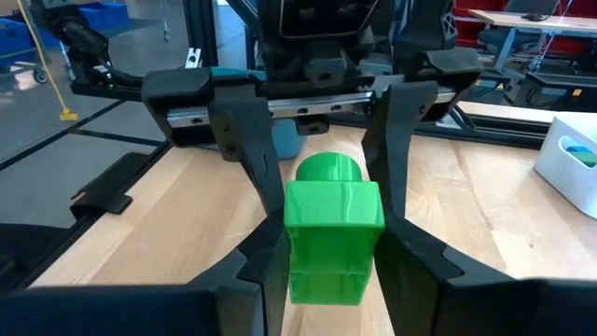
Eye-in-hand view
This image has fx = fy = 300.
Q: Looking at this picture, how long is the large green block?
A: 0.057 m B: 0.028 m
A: A: 0.057 m
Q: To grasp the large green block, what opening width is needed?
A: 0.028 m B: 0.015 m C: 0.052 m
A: A: 0.028 m
